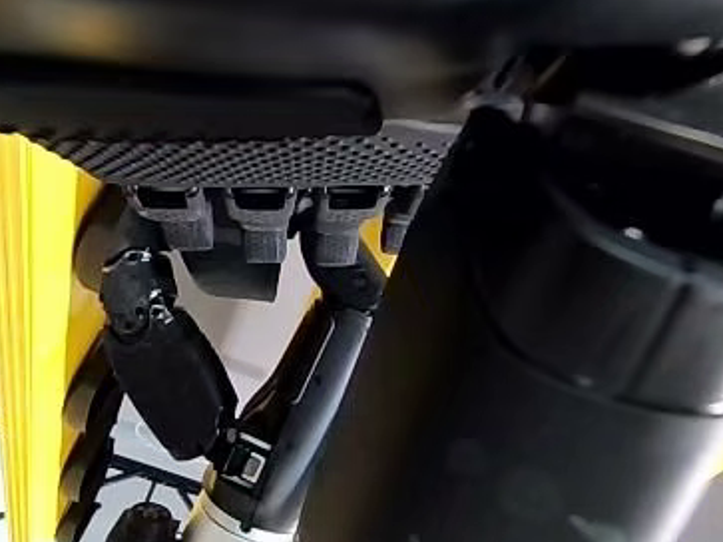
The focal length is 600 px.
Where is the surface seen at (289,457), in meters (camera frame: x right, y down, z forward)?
(-0.032, 0.083, 0.264)

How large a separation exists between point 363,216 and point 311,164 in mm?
46

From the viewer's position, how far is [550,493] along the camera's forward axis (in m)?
0.06

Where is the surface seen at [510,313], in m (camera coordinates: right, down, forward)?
(0.013, 0.004, 0.056)

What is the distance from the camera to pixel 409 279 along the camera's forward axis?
64 mm

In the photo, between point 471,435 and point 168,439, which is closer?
point 471,435

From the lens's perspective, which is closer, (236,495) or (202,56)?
(202,56)

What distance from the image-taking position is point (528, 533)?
6.1 centimetres

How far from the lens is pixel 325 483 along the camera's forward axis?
75 millimetres

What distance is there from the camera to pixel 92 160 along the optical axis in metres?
0.09

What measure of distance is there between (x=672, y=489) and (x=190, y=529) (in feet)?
0.85

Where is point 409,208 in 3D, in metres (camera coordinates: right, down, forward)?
(0.010, -0.013, 0.127)

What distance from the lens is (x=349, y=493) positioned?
0.228 ft

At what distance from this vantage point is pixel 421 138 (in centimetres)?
8.1

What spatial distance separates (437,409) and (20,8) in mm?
51

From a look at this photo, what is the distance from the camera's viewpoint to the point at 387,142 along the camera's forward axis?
8.3 centimetres

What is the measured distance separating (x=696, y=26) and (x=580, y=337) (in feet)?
0.09

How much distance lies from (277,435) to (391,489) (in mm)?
216

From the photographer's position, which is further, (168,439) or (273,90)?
(168,439)

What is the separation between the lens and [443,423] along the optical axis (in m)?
0.06

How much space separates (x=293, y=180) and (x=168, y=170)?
2.0cm
